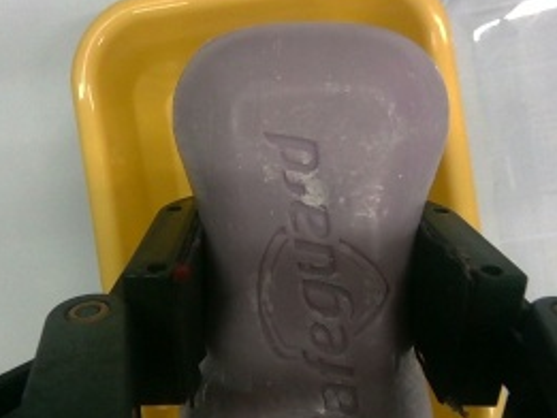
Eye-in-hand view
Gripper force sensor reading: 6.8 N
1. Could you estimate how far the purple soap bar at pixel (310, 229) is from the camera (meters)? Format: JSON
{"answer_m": 0.071}
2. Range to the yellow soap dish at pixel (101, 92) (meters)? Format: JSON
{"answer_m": 0.112}
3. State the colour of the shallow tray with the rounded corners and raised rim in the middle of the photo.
The tray is yellow.
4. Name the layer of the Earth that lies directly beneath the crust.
The mantle lies directly beneath the Earth's crust.
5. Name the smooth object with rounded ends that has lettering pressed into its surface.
A bar of soap
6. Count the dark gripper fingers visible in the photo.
There are two dark gripper fingers.
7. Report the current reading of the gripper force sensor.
The gripper force sensor reads 6.8 N.
